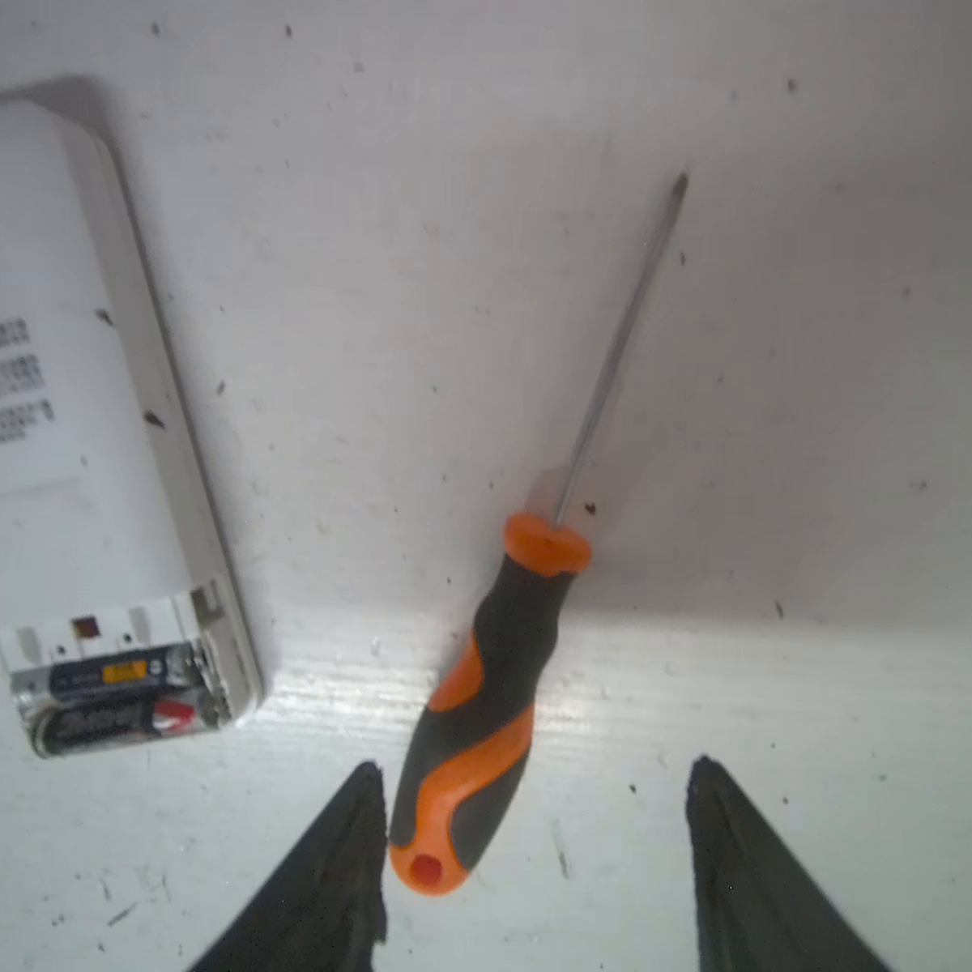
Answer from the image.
Query: Would a person facing the camera need to reach to their right to get the white rectangular plastic remote control?
Result: yes
Query: The white rectangular plastic remote control lands on which side, left or right, if the image is flipped top-to-bottom?
Result: left
